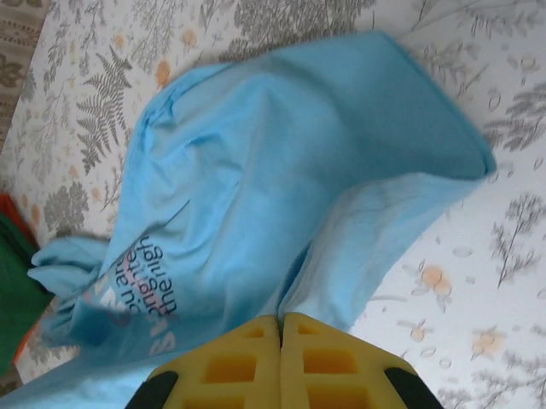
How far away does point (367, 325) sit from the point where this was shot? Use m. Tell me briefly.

Depth: 0.238 m.

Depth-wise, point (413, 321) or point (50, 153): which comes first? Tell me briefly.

It looks like point (413, 321) is nearer.

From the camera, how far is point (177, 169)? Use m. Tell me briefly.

Roughly 0.317 m.

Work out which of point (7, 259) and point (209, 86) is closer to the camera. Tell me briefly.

Closer: point (209, 86)

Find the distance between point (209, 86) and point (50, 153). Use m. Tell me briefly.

Best guess: 0.327 m.

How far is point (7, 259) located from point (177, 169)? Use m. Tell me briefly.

roughly 0.363 m

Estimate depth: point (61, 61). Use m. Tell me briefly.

It's about 0.421 m away.

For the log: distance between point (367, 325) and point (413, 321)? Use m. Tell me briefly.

They're about 0.033 m apart.

